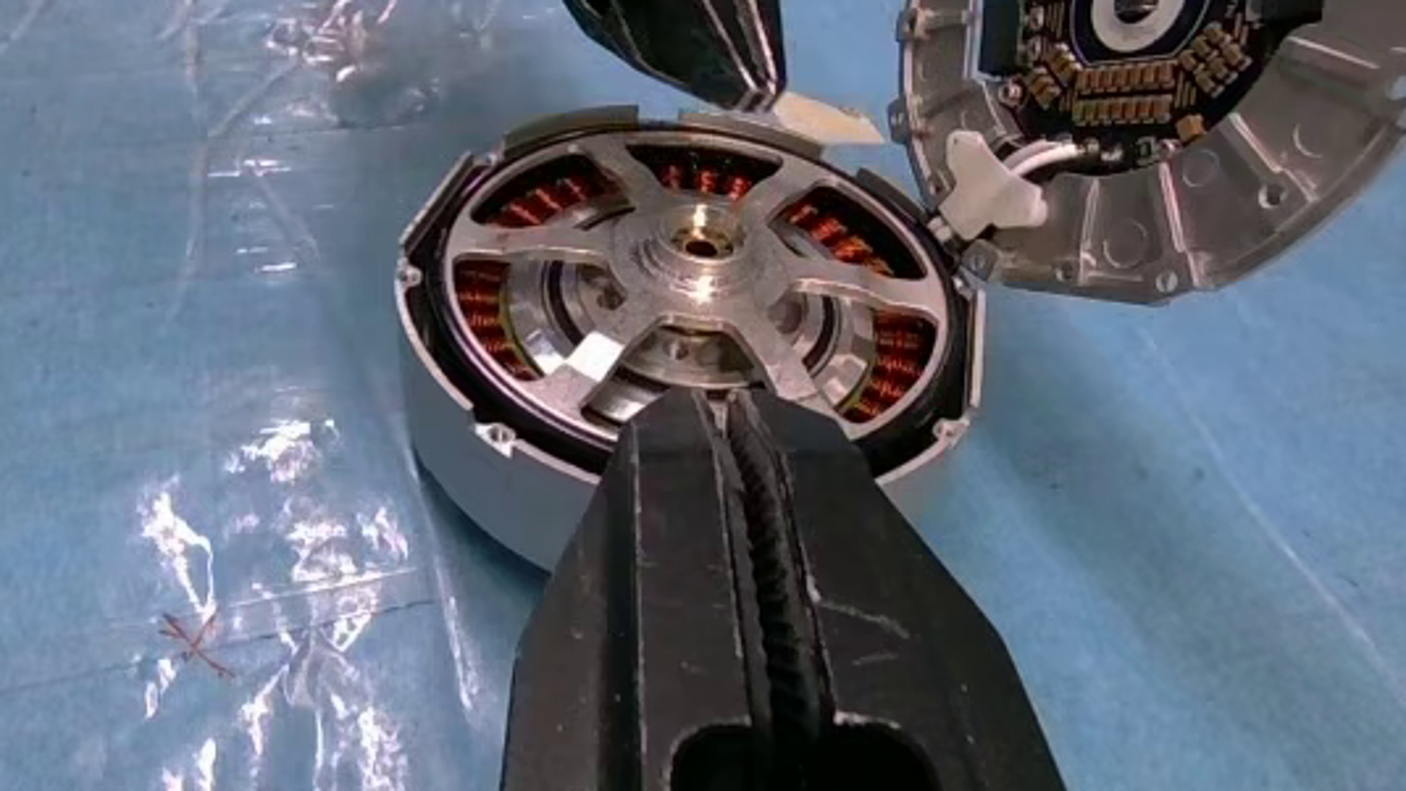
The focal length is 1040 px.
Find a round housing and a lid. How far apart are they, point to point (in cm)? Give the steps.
Round housing: pixel (603, 264), depth: about 15.5 cm
Lid: pixel (1194, 53), depth: about 14.1 cm
Gap across the image: about 8.5 cm
Depth gap = 15.5 - 14.1 = 1.4 cm
Distance = sqrt(gap across the image^2 + depth gap^2) = sqrt(8.5^2 + 1.4^2) = 8.6 cm
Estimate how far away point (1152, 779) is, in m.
0.15
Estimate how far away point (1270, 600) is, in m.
0.18
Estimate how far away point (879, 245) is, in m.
0.18
